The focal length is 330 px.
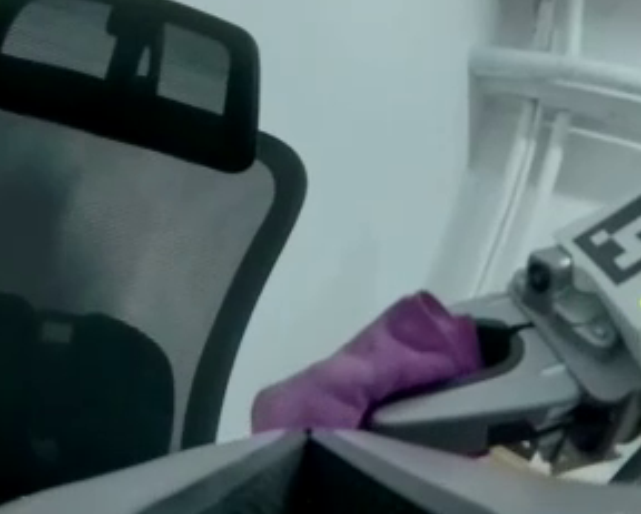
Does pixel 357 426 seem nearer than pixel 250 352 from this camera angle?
Yes

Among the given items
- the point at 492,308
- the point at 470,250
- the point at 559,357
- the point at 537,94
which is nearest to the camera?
the point at 559,357

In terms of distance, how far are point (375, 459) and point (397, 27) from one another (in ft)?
4.968

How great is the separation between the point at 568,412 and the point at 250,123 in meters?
0.355

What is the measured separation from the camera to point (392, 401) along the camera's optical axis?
0.153 m

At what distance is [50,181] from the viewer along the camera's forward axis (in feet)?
0.888

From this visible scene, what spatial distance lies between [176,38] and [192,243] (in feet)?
0.733

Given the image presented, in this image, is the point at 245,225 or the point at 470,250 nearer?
the point at 245,225

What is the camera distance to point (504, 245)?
2082mm

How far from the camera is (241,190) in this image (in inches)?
14.69

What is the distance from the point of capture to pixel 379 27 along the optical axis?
1.120m

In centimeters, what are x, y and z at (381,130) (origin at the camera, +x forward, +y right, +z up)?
(134.0, 25.6, 52.3)

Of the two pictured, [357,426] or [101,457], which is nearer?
[357,426]

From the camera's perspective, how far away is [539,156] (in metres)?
1.951

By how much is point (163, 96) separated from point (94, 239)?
6.53 inches

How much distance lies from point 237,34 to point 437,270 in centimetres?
229.3

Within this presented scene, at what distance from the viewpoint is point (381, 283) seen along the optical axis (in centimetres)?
178.4

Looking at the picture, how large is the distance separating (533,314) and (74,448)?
44.6 centimetres

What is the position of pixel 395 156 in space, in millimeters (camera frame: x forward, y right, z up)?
(1487, 341, 454)

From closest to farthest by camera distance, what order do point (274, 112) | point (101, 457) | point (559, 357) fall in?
point (559, 357) < point (101, 457) < point (274, 112)

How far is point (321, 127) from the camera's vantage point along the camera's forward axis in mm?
1074

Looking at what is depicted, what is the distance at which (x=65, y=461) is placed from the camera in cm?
28.0

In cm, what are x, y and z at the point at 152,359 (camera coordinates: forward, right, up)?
(33.5, -18.6, -11.4)
